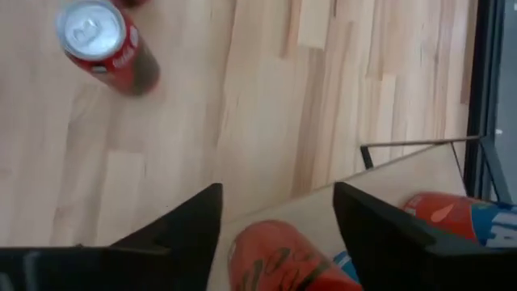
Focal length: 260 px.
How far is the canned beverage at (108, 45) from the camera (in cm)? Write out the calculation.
True span ≈ 5.9 cm
Endpoints: (90, 72), (129, 18)
Apparent span = sqrt((129 - 90)^2 + (72 - 18)^2) = 67 px
Distance from the camera = focal length * true span / apparent span = 260 * 5.9 / 67 = 22.9 cm
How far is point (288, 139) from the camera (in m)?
0.37
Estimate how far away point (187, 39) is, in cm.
35.0
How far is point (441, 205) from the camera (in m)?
0.19
